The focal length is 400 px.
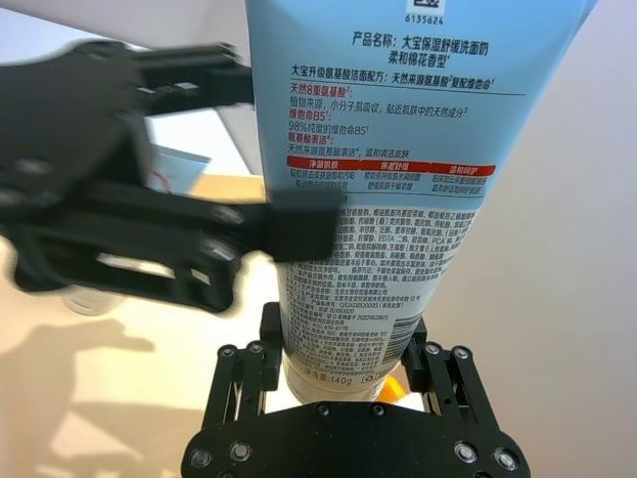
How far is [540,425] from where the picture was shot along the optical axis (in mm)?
330

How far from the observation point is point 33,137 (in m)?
0.089

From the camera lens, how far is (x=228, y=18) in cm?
60.8

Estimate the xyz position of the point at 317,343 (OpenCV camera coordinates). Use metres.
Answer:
(0.000, 0.036, 0.139)

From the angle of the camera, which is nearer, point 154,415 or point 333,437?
point 333,437

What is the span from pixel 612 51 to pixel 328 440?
12.79 inches

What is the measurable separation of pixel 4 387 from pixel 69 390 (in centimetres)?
3.9

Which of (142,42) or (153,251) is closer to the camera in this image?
(153,251)

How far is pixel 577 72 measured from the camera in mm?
296

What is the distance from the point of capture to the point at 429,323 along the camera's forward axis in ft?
1.304

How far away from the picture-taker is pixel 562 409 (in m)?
0.318

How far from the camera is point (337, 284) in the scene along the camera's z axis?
0.116 meters

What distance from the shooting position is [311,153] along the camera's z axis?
8.7cm

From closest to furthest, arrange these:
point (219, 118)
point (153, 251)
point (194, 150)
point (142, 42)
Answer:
point (153, 251) < point (194, 150) < point (219, 118) < point (142, 42)

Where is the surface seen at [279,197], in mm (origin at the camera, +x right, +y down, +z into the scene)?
(-9, -10, 92)

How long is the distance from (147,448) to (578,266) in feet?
1.148

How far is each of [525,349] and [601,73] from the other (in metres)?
0.219
